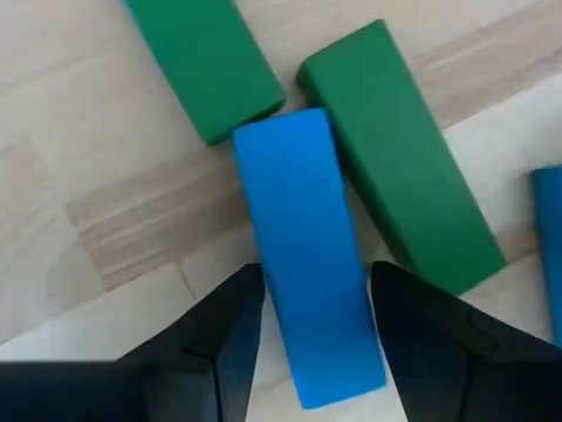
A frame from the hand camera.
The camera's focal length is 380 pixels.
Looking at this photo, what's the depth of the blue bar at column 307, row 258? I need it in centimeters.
9.2 centimeters

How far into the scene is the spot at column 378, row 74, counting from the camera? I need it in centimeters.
9.6 centimeters

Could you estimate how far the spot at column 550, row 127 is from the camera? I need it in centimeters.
11.9 centimeters

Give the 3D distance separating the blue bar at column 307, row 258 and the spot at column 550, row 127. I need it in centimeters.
9.0 centimeters

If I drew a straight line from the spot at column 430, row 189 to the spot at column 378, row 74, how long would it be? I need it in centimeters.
3.2 centimeters

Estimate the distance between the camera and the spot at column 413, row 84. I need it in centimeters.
9.7 centimeters

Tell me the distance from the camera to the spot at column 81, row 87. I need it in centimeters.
9.9 centimeters

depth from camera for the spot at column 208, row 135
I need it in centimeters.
9.1 centimeters

